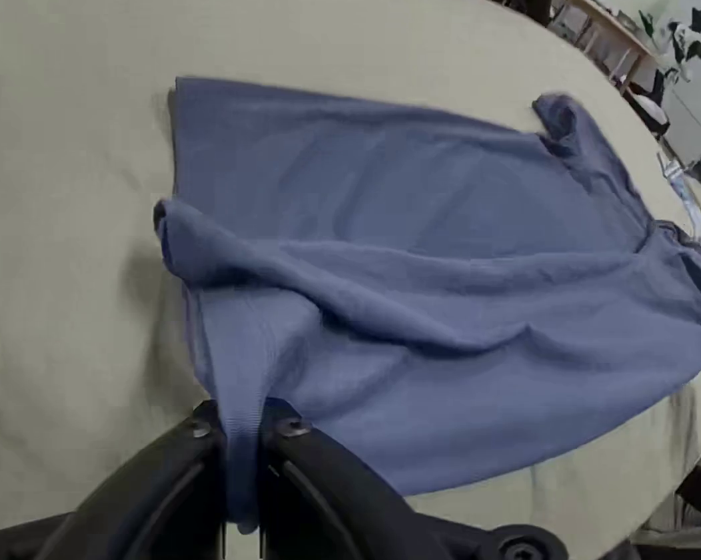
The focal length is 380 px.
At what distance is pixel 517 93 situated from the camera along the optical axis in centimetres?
50.3

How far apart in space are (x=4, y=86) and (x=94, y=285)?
21.3 cm

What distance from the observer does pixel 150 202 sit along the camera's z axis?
0.196 metres

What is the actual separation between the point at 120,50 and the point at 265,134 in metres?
0.183

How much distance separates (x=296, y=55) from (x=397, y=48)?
0.163 meters

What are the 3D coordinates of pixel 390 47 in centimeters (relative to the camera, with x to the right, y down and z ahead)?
(6.6, -28.5, 42.1)

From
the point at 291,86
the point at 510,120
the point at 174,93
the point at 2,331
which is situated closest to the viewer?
the point at 2,331

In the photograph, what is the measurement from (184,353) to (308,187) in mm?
116

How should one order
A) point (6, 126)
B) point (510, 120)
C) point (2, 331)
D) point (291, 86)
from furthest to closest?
point (510, 120), point (291, 86), point (6, 126), point (2, 331)

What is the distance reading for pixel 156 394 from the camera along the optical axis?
0.154 m

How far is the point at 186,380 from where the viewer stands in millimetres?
163

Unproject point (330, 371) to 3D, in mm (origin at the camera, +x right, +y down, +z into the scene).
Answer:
(-7, 40, 164)

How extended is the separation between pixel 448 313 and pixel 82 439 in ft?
0.673

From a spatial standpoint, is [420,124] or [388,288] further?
[420,124]

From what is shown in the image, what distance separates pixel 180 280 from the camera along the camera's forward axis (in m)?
0.181

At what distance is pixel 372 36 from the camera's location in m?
0.422

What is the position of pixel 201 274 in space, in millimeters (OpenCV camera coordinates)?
(-65, -2, 159)

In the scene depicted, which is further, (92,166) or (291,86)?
(291,86)

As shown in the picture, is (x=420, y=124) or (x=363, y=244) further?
(x=420, y=124)

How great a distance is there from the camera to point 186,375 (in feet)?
0.539

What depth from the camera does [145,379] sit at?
0.507 ft

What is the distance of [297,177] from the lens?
0.216 m

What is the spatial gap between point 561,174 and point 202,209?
36.5cm
